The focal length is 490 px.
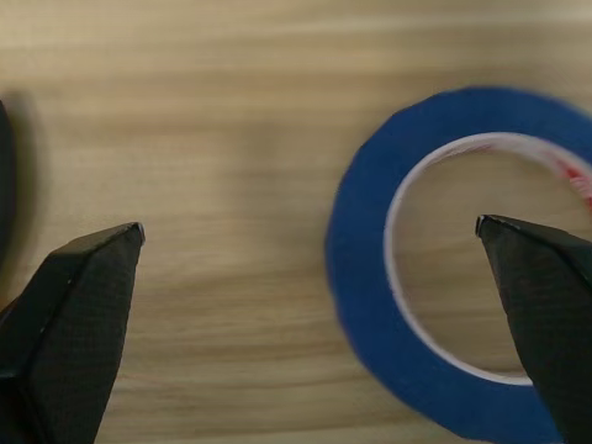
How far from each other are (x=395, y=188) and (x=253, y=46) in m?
0.074

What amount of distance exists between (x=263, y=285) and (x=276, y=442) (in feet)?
0.149

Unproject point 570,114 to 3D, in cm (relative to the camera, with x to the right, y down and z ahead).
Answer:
(9.3, -3.7, 16.7)

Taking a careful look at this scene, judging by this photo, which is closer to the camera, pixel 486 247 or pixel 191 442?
pixel 486 247

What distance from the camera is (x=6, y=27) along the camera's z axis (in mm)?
168

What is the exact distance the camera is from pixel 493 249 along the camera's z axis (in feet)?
0.341

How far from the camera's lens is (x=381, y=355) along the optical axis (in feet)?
0.469

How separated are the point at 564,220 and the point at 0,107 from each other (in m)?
0.194

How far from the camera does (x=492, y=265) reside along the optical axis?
0.106 metres

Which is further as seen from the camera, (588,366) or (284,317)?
(284,317)

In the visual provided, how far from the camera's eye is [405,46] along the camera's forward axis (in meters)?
0.181

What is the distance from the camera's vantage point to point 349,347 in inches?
5.90

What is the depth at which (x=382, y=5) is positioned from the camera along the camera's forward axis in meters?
0.185

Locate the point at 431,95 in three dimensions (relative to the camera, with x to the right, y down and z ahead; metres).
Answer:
(0.048, -0.045, 0.174)

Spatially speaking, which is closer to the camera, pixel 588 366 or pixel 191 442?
pixel 588 366

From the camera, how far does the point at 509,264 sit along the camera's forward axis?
96mm

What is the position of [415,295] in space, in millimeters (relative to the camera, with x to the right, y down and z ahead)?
(37, 23, 156)

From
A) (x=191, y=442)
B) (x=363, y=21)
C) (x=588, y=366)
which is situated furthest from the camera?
(x=363, y=21)

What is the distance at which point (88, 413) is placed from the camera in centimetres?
7.3

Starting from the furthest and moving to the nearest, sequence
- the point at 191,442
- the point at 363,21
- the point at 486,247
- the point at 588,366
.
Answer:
the point at 363,21, the point at 191,442, the point at 486,247, the point at 588,366

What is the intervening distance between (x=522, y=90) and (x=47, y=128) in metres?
0.167

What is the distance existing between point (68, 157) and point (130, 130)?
0.90 inches

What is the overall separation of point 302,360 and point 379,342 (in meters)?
0.024
